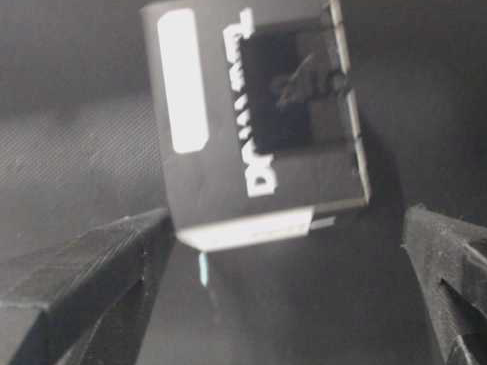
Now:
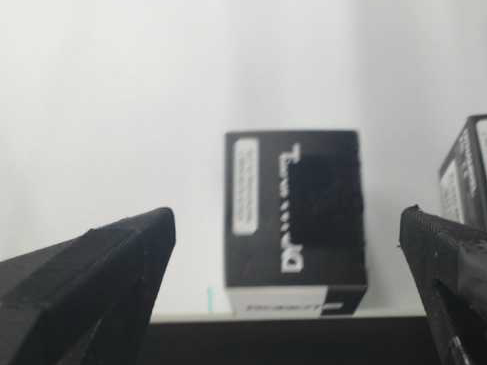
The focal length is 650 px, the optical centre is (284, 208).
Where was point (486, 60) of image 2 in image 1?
out of view
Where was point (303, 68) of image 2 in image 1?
out of view
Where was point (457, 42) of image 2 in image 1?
out of view
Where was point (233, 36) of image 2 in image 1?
out of view
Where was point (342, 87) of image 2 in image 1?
out of view
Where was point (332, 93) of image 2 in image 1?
out of view
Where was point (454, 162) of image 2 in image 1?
out of view
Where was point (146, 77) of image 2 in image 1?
out of view
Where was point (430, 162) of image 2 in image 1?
out of view
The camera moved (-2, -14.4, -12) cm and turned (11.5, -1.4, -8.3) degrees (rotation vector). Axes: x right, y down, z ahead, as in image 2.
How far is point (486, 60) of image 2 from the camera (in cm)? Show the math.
In image 1: out of view, so can't triangulate
Estimated depth ≈ 30.9 cm
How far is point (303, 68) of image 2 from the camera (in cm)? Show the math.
In image 1: out of view, so can't triangulate
Estimated depth ≈ 30.8 cm
